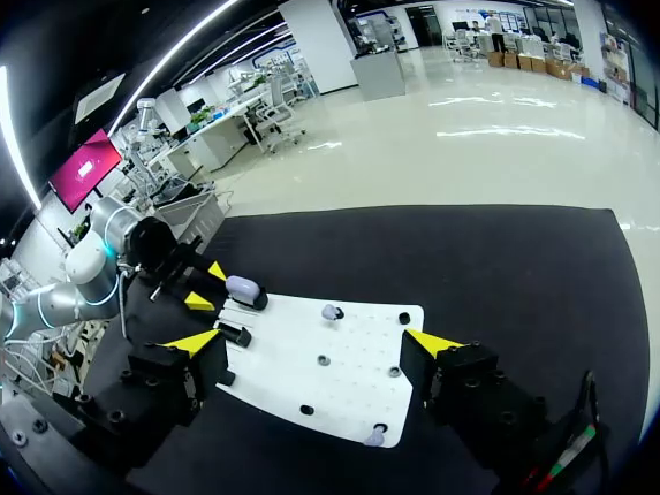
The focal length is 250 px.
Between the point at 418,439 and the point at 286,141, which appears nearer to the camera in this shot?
the point at 418,439

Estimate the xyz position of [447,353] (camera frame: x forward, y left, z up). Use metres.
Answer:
(0.080, -0.045, -0.041)

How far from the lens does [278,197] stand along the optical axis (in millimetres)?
2183

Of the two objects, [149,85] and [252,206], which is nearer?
[252,206]

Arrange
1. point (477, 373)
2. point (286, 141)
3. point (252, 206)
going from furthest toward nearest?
point (286, 141) → point (252, 206) → point (477, 373)

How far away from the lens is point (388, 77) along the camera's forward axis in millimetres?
3004

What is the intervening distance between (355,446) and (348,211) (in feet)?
1.16

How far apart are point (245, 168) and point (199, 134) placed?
1.09 meters

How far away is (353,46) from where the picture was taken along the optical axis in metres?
3.67

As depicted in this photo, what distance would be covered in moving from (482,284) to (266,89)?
14.384ft

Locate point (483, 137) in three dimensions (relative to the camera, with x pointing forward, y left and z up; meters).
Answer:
(1.721, -1.390, 0.991)

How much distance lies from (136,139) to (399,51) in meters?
6.06

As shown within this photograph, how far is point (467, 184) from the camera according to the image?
1.42 m

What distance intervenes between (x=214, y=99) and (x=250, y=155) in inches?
136.70

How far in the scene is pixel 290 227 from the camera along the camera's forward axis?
1.472 feet

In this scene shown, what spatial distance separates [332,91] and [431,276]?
540.1 cm

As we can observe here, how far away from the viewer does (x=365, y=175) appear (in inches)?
75.78

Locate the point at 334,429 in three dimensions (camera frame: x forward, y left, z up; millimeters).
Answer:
(197, -6, -185)

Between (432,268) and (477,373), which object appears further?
(432,268)

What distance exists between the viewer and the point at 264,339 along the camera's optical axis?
0.30 metres

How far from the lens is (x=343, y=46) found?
11.793 feet

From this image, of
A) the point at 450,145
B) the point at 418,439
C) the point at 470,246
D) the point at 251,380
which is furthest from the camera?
the point at 450,145

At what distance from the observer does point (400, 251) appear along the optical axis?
325 mm
